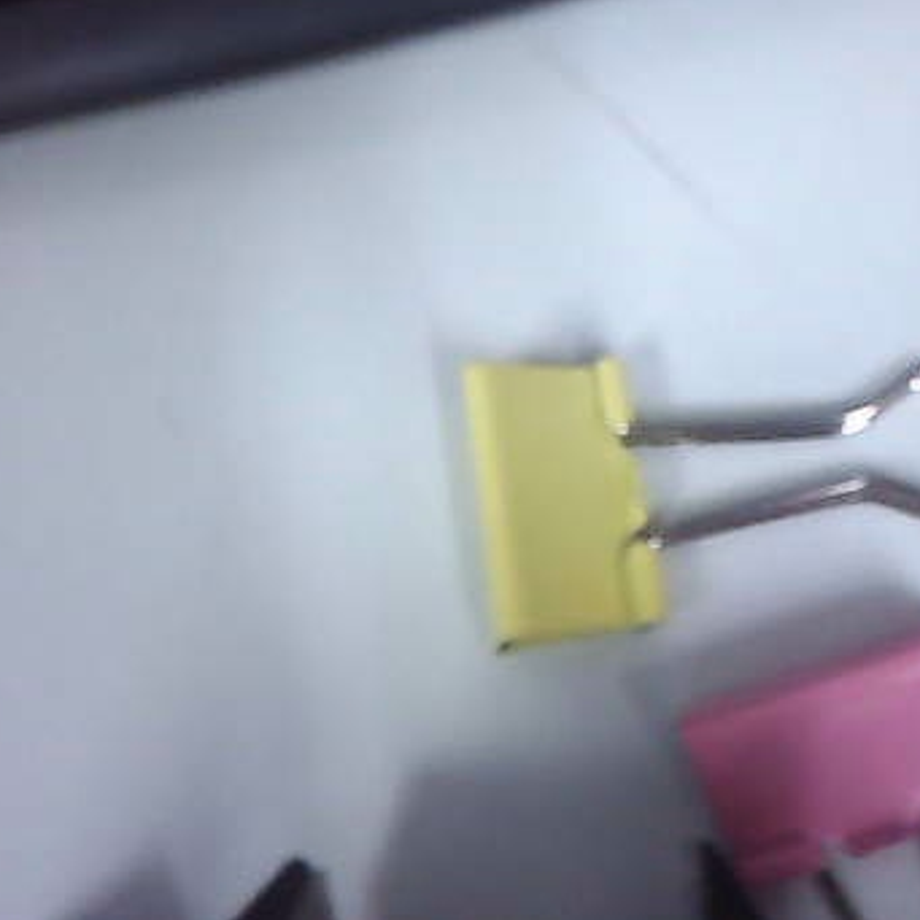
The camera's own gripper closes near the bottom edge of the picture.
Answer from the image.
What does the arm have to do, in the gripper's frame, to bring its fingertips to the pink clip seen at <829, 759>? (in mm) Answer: right by 25, then up by 9, then forward by 5
